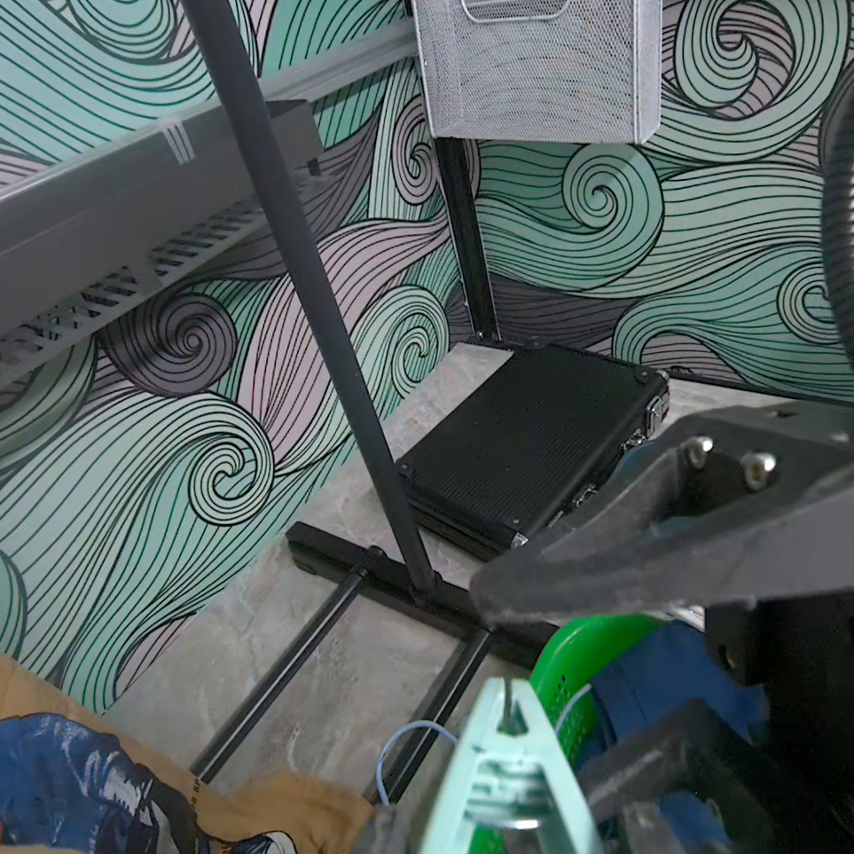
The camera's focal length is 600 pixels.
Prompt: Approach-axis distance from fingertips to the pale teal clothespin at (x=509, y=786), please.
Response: 12 mm

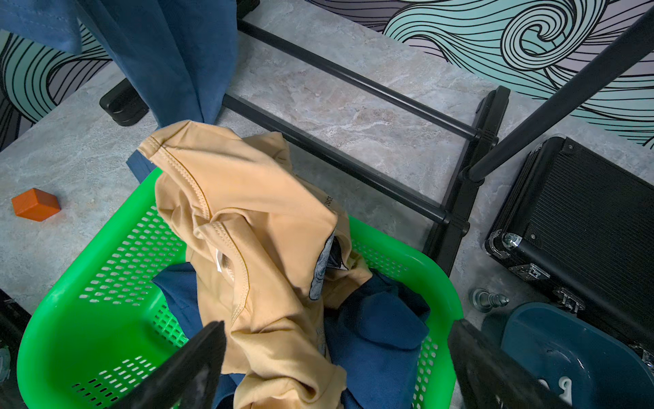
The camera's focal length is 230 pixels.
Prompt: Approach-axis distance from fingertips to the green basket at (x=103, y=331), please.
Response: 105 mm

